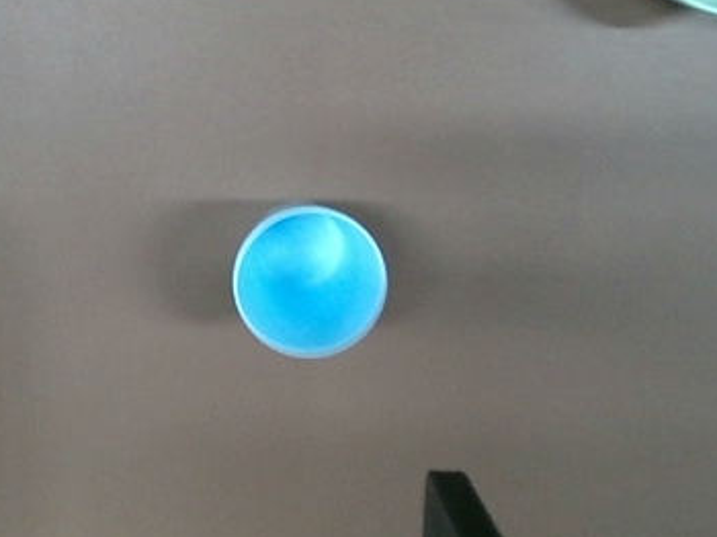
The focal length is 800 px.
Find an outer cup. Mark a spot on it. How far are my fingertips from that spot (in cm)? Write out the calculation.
Where the fingertips would meet: at (192, 514), depth ~ 16.4 cm
Outer cup: at (310, 267), depth ~ 47.8 cm
Ahead = object depth - fingertip depth = 47.8 - 16.4 = 31.4 cm
Right of the fingertips ~ 5.1 cm
Down from the fingertips ~ -3.0 cm
Total distance = sqrt(ahead**2 + right**2 + down**2) = sqrt(31.4**2 + 5.1**2 + (-3.0)**2) = 32.0 cm
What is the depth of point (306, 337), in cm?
42.5
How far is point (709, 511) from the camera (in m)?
0.51
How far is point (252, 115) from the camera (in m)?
0.47
